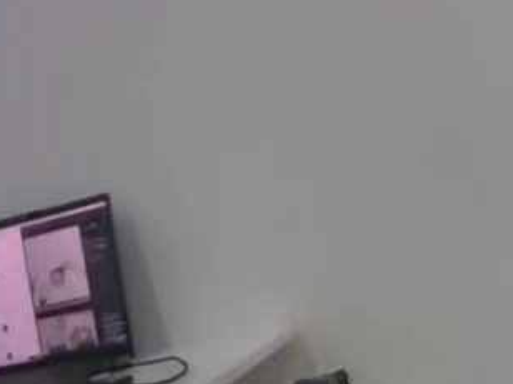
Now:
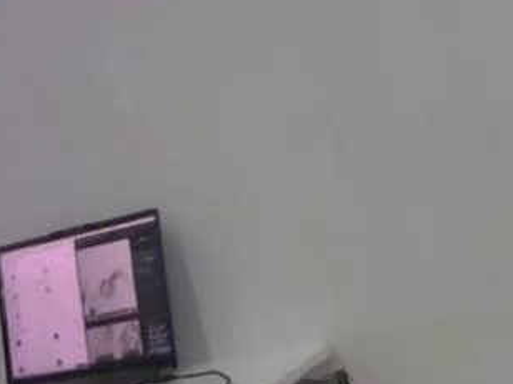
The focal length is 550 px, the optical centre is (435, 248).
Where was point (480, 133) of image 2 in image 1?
[437, 111]
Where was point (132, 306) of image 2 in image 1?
[84, 295]
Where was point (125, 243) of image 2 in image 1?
[75, 230]
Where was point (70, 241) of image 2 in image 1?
[16, 230]
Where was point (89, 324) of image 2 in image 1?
[39, 315]
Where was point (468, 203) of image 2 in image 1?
[427, 181]
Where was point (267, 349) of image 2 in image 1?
[228, 335]
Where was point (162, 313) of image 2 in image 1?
[116, 301]
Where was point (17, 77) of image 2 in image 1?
out of view
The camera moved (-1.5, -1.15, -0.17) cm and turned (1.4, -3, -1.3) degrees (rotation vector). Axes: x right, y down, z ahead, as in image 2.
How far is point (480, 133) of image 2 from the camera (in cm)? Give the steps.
Same point in image 1: (437, 111)
Lens distortion: small
Without the rotation = (437, 111) rotated by (-1.4, 3, 1.3) degrees = (469, 125)
Disparity in x = 469 - 480 = -11 px
Pixels from centre = 469 - 435 = 34 px
Depth = (focal length × move right - pixels from centre × move ahead) / disparity = (550 × (-1.5) - 34 × (-0.17)) / (-11) = (-825 - (-5.78)) / (-11) = -819.22 / (-11) = 74.5 cm
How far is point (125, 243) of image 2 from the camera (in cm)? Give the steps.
Same point in image 1: (75, 230)
Lens distortion: small
Without the rotation = (75, 230) rotated by (-1.4, 3, 1.3) degrees = (115, 236)
Disparity in x = 115 - 125 = -10 px
Pixels from centre = 115 - 435 = -320 px
Depth = (focal length × move right - pixels from centre × move ahead) / disparity = (550 × (-1.5) - (-320) × (-0.17)) / (-10) = (-825 - 54.4) / (-10) = -879.4 / (-10) = 87.9 cm
